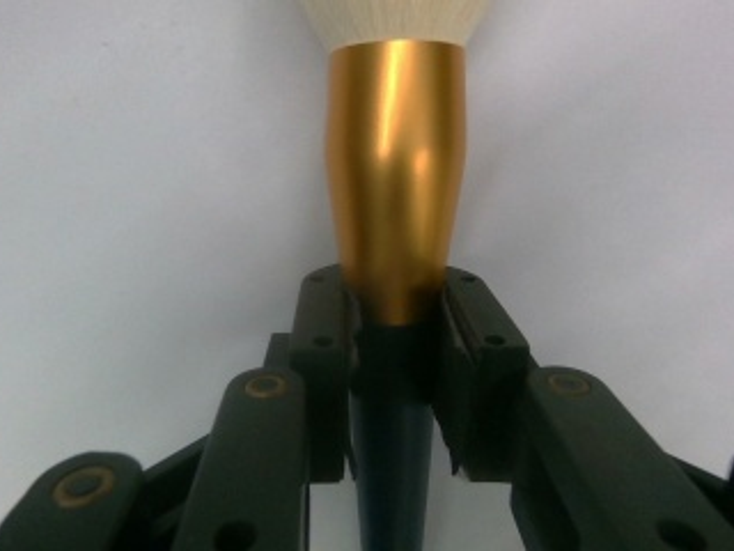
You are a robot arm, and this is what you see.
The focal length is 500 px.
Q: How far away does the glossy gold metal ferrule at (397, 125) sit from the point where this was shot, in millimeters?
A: It's 69 mm away.
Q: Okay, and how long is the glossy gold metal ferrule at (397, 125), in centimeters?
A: My estimate is 4.1 cm.
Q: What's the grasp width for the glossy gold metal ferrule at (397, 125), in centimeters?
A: Best guess: 2.0 cm.
